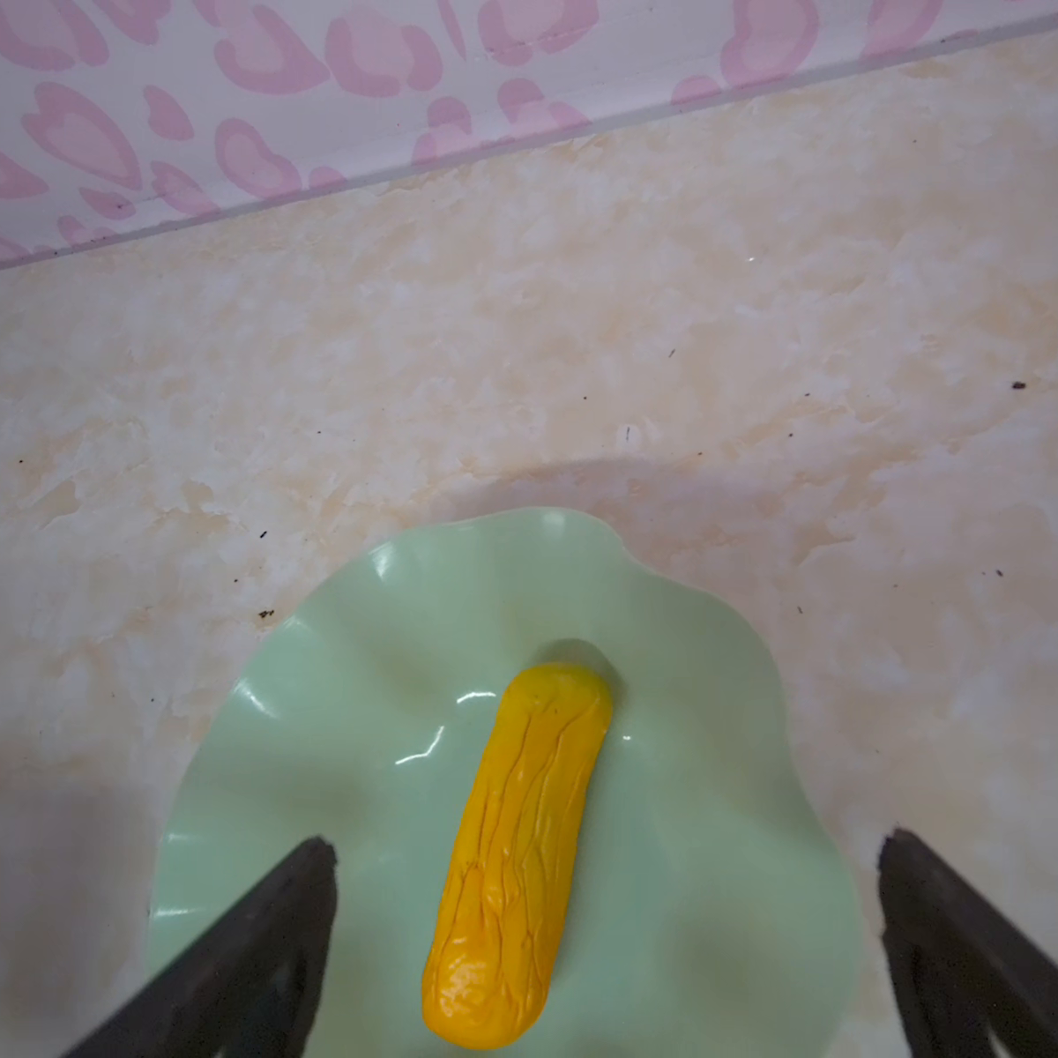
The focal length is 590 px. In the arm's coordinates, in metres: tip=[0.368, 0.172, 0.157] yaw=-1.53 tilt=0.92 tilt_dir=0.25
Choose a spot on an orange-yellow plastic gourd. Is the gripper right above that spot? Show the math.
Orange-yellow plastic gourd: pixel (516, 843)
Spot straight below the gripper: (691, 840)
Offset right in the image ≈ -0.054 m
Offset up in the image ≈ -0.001 m
Image right, in the arm's axes = (cos(yaw), sin(yaw)) = (cos(-1.53), sin(-1.53)) = (0.041, -0.999)
Image up, in the arm's axes = (-sin(yaw), cos(yaw)) = (0.999, 0.041)
Move = offset right × image right + offset up × image up = -0.054 × (0.041, -0.999) + (-0.001) × (0.999, 0.041) = (-0.003, 0.054) m
Target = tip + move = (0.368, 0.172) + (-0.003, 0.054) = (0.365, 0.226) m
Length of the move = √((-0.003)² + 0.054²) = 0.054 m
Lined up (within 0.02 m)? 0.054 ≥ 0.02, so no
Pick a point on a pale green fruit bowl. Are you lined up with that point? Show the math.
Pale green fruit bowl: pixel (710, 949)
Spot straight below the gripper: (691, 840)
Offset right in the image ≈ 0.006 m
Offset up in the image ≈ -0.027 m
Image right, in the arm's axes = (cos(yaw), sin(yaw)) = (cos(-1.53), sin(-1.53)) = (0.041, -0.999)
Image up, in the arm's axes = (-sin(yaw), cos(yaw)) = (0.999, 0.041)
Move = offset right × image right + offset up × image up = 0.006 × (0.041, -0.999) + (-0.027) × (0.999, 0.041) = (-0.027, -0.007) m
Target = tip + move = (0.368, 0.172) + (-0.027, -0.007) = (0.341, 0.165) m
Length of the move = √((-0.027)² + (-0.007)²) = 0.028 m
Lined up (within 0.02 m)? 0.028 ≥ 0.02, so no
